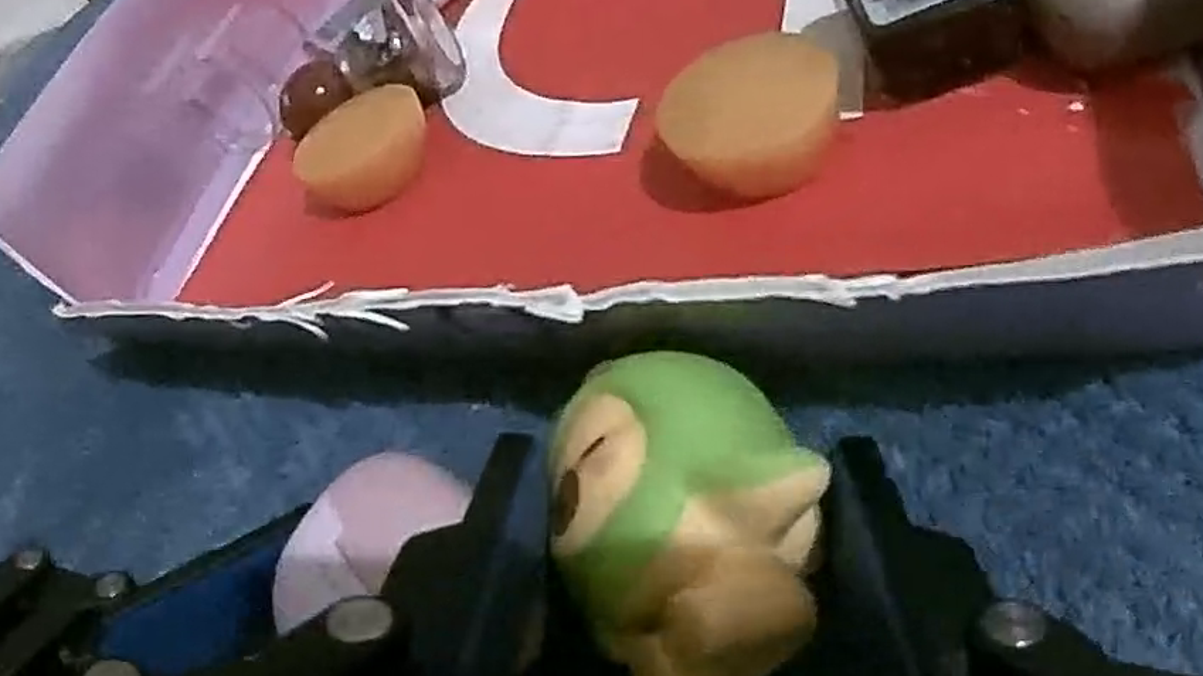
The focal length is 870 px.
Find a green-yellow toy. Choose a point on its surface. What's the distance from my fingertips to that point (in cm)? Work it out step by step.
Where the fingertips would meet: at (690, 480), depth ≈ 12.9 cm
Green-yellow toy: at (683, 519), depth ≈ 10.0 cm
Ahead = object depth - fingertip depth = 10.0 - 12.9 = -2.9 cm
Right of the fingertips ≈ -0.1 cm
Down from the fingertips ≈ -0.3 cm
Total distance = √(ahead² + right² + down²) = √((-2.9)² + (-0.1)² + (-0.3)²) = 2.9 cm
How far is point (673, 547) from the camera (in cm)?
9.9
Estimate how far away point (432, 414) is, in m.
0.170
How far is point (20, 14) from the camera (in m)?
0.676
